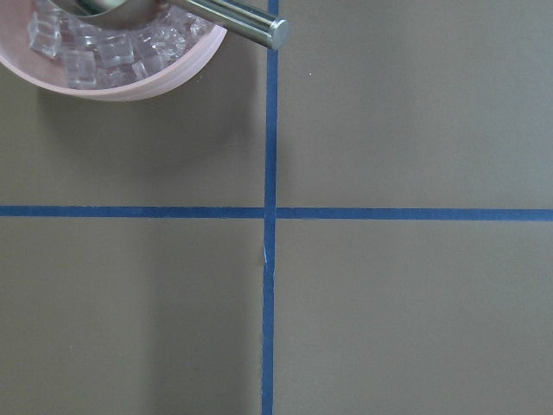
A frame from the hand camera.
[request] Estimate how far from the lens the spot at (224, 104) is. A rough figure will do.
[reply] 36cm
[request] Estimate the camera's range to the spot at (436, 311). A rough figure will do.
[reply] 35cm
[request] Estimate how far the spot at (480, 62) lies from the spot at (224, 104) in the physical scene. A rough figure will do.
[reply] 23cm
